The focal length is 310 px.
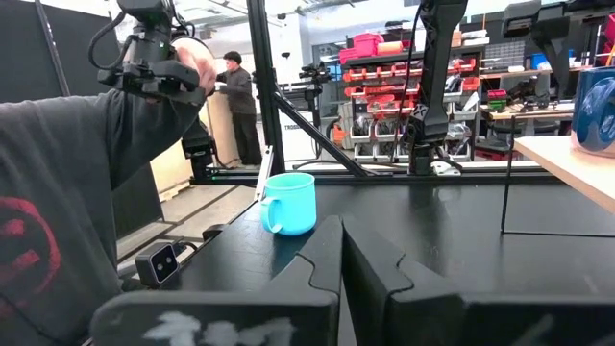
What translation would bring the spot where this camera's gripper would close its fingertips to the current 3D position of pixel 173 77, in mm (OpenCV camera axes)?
(-178, -140, 273)

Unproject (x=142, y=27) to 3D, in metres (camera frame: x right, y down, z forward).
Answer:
(-0.202, -0.180, 0.375)

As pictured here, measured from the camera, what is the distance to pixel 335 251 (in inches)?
2.98

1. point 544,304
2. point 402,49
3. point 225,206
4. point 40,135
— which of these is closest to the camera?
point 544,304

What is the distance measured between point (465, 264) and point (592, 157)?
0.610 ft

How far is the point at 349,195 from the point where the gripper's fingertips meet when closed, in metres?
0.596

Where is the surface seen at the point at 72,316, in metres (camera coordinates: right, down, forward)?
(-0.310, 0.185, 0.404)

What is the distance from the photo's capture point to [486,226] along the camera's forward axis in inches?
19.61

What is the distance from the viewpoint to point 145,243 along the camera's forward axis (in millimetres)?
2516

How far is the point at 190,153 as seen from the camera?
88.4cm

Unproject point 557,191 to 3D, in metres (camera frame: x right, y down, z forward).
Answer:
(0.484, 0.031, 0.598)

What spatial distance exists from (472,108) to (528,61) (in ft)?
7.245

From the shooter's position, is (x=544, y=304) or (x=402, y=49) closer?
(x=544, y=304)

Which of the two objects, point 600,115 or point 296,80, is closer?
point 600,115

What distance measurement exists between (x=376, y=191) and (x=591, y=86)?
1.439 feet

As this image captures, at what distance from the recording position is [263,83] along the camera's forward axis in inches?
29.75

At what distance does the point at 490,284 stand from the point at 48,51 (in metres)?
2.672

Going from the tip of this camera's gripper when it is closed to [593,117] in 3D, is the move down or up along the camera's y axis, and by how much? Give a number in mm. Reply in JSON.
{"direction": "up", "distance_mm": 74}

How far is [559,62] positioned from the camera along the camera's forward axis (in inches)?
14.41

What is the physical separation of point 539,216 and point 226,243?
528 mm

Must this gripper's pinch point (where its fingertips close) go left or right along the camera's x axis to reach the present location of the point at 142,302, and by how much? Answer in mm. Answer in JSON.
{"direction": "left", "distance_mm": 29}

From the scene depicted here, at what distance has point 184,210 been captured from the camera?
315.3 cm

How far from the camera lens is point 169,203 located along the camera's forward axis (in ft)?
11.227

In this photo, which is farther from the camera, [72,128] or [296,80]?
[296,80]

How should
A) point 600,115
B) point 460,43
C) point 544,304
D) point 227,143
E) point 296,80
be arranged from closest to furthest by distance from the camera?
point 544,304, point 600,115, point 460,43, point 296,80, point 227,143

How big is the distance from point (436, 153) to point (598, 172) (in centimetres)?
47.7

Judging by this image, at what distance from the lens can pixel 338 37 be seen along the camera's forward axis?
4.402m
